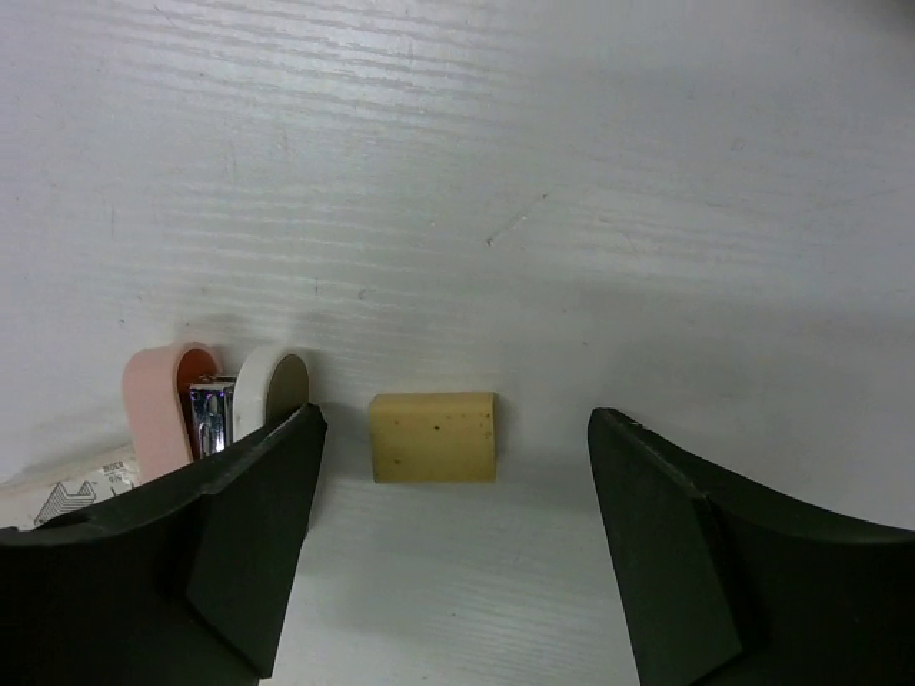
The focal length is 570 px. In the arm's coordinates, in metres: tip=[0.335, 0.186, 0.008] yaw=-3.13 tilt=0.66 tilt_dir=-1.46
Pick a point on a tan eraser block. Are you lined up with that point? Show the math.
Tan eraser block: at (432, 438)
Spot straight below the gripper: (452, 419)
Error right in the image ≈ -0.004 m
Error up in the image ≈ -0.003 m
Image right, in the arm's axes = (cos(yaw), sin(yaw)) = (cos(-3.13), sin(-3.13)) = (-1.000, -0.012)
Image up, in the arm's axes = (-sin(yaw), cos(yaw)) = (0.012, -1.000)
Move = error right × image right + error up × image up = -0.004 × (-1.000, -0.012) + (-0.003) × (0.012, -1.000) = (0.004, 0.003) m
Target = tip + move = (0.335, 0.186) + (0.004, 0.003) = (0.339, 0.189) m
Length of the move = √(0.004² + 0.003²) = 0.005 m
Lined up (within 0.02 m)? 0.005 < 0.02, so yes
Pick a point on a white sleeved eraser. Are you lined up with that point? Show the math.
White sleeved eraser: at (63, 493)
Spot straight below the gripper: (452, 419)
Error right in the image ≈ -0.107 m
Error up in the image ≈ -0.021 m
Image right, in the arm's axes = (cos(yaw), sin(yaw)) = (cos(-3.13), sin(-3.13)) = (-1.000, -0.012)
Image up, in the arm's axes = (-sin(yaw), cos(yaw)) = (0.012, -1.000)
Move = error right × image right + error up × image up = -0.107 × (-1.000, -0.012) + (-0.021) × (0.012, -1.000) = (0.107, 0.022) m
Target = tip + move = (0.335, 0.186) + (0.107, 0.022) = (0.442, 0.208) m
Length of the move = √(0.107² + 0.022²) = 0.109 m
Lined up (within 0.02 m)? 0.109 ≥ 0.02, so no
